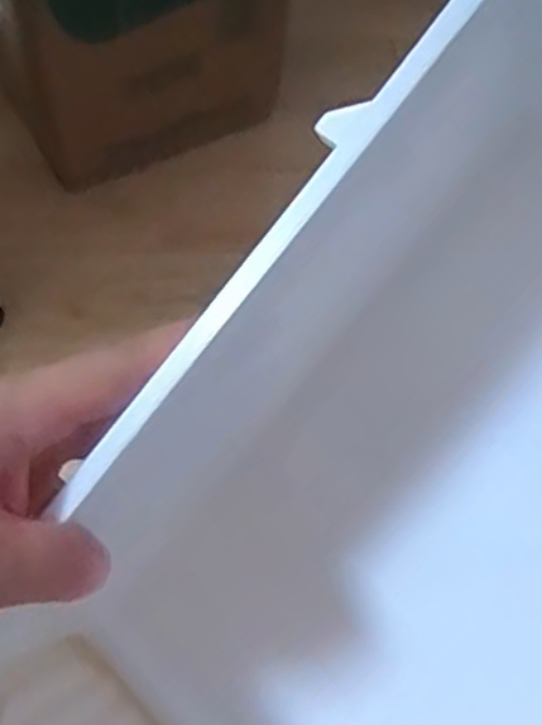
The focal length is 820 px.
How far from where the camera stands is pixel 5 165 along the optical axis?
44.14 inches

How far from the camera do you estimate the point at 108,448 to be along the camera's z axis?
0.243m

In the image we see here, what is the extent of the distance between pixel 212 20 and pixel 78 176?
0.288m

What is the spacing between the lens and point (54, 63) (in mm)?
983

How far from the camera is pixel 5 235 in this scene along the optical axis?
1108 millimetres

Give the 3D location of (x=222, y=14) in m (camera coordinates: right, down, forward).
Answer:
(-0.064, -0.464, 1.042)

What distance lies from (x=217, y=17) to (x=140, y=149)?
0.229m

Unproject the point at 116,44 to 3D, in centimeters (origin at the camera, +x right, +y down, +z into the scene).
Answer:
(-20.0, -41.2, 101.0)

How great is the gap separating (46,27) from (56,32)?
0.65 inches

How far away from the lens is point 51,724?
0.294 m

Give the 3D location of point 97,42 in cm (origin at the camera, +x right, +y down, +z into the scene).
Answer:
(-22.1, -40.7, 98.9)

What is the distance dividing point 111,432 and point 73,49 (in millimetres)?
870

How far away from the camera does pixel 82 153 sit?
112.6cm

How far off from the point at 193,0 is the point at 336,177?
89.1cm

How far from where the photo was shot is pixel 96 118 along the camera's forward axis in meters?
1.090

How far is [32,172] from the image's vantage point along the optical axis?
1131 mm

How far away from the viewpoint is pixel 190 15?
102.3 centimetres
